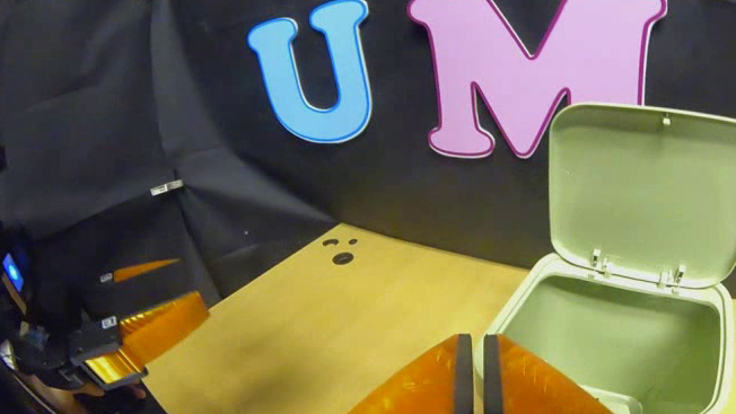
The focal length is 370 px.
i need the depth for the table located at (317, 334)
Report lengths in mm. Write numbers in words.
six hundred forty-four millimetres
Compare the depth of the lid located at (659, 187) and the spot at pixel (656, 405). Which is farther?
the spot at pixel (656, 405)
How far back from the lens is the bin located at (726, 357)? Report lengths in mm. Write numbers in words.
one hundred forty-two millimetres
